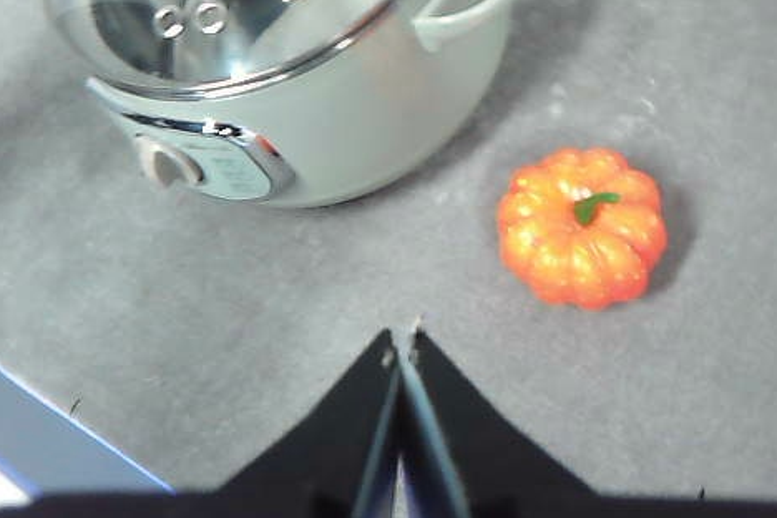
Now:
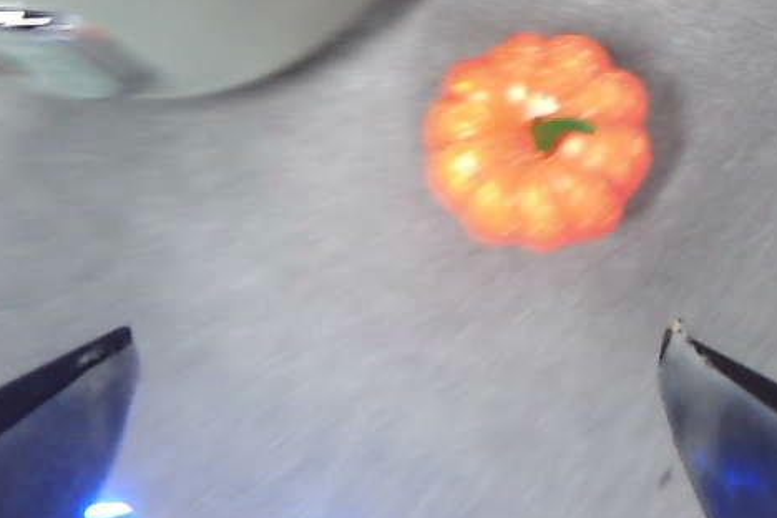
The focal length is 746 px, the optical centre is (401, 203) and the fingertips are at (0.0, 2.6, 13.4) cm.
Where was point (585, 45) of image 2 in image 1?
[610, 154]
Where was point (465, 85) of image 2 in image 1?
[523, 181]
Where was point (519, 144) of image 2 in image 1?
[566, 220]
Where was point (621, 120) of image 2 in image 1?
[640, 202]
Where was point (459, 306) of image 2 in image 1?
[522, 362]
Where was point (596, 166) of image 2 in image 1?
[624, 233]
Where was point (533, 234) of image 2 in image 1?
[580, 287]
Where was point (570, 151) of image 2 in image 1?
[603, 220]
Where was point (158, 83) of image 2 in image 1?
[299, 187]
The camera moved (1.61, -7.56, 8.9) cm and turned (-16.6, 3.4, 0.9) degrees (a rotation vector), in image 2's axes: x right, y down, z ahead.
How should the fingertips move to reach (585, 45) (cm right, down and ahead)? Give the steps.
Same point in image 1: (610, 154)
Lens distortion: small
Corrected for the turn = (610, 154) rotated by (16.6, -3.4, -0.9) degrees = (572, -75)
Disparity in y = -75 - 45 = -120 px
Pixels from centre = -75 - 203 = -278 px
Depth = (focal length × move down - pixels from centre × move ahead) / disparity = (746 × (-7.56) - (-278) × 8.9) / (-120) = (-5639.76 - (-2474.2)) / (-120) = -3165.56 / (-120) = 26.4 cm
Right of the camera = (x - centre x) × depth / focal length = (585 - 401) × 26.4 / 746 = 6.5 cm
Down from the camera = (y - centre y) × depth / focal length = (45 - 203) × 26.4 / 746 = -5.6 cm
Offset = (right, down, depth) - fingertips = (6.5, -5.6, 26.4) - (0.0, 2.6, 13.4) = (6.5, -8.2, 13.0) cm
Between the fingers? no
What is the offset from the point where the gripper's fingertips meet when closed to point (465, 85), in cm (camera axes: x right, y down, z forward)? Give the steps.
Same point in image 1: (523, 181)
Lens distortion: small
Corrected for the turn = (523, 181) rotated by (16.6, -3.4, -0.9) degrees = (481, -44)
Disparity in y = -44 - 85 = -129 px
Pixels from centre = -44 - 203 = -247 px
Depth = (focal length × move down - pixels from centre × move ahead) / disparity = (746 × (-7.56) - (-247) × 8.9) / (-129) = (-5639.76 - (-2198.3)) / (-129) = -3441.46 / (-129) = 26.7 cm
Right of the camera = (x - centre x) × depth / focal length = (465 - 401) × 26.7 / 746 = 2.3 cm
Down from the camera = (y - centre y) × depth / focal length = (85 - 203) × 26.7 / 746 = -4.2 cm
Offset = (right, down, depth) - fingertips = (2.3, -4.2, 26.7) - (0.0, 2.6, 13.4) = (2.3, -6.8, 13.3) cm
Between the fingers? no
